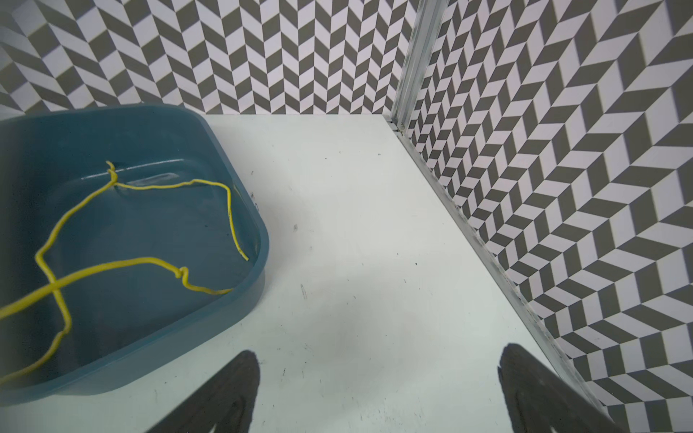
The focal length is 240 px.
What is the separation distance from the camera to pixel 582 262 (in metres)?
0.287

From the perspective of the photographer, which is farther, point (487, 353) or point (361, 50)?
point (361, 50)

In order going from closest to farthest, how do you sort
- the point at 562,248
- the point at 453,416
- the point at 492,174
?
the point at 453,416 → the point at 562,248 → the point at 492,174

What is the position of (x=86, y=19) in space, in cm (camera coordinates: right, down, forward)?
(-34.6, -23.6, 30.0)

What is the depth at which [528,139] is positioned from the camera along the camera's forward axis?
317 millimetres

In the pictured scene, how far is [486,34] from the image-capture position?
341 millimetres

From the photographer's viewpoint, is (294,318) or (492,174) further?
(492,174)

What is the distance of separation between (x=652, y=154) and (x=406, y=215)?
0.251 metres

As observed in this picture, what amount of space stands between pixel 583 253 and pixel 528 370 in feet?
0.958

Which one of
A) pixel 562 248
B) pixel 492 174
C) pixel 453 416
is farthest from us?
pixel 492 174

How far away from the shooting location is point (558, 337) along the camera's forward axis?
1.076ft

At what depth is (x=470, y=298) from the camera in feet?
0.947

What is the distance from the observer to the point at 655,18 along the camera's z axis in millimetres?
204

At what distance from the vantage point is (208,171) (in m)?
0.310

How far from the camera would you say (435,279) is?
0.294 m

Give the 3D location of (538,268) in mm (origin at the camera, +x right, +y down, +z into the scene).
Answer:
(236, 56, 336)

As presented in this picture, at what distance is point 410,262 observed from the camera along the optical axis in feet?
0.996

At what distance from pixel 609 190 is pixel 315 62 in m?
0.442

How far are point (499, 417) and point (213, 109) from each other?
54.8cm

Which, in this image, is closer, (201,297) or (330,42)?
(201,297)

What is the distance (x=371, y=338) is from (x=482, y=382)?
4.37 inches

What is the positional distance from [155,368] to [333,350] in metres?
0.138

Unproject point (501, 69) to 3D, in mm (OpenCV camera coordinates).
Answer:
(182, -200, 332)
